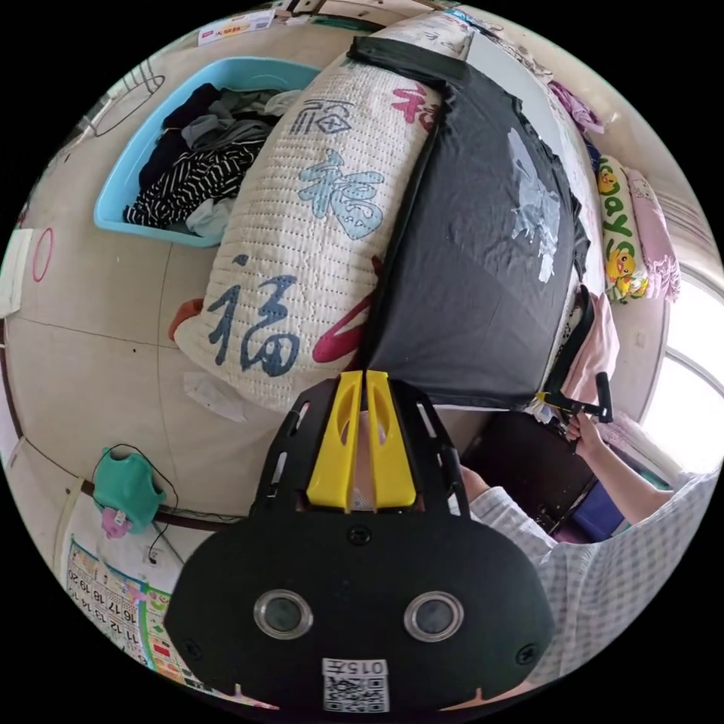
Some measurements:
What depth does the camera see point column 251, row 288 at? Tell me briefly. 172 millimetres.
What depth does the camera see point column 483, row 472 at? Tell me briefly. 1331 millimetres.
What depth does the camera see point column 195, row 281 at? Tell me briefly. 517 millimetres.
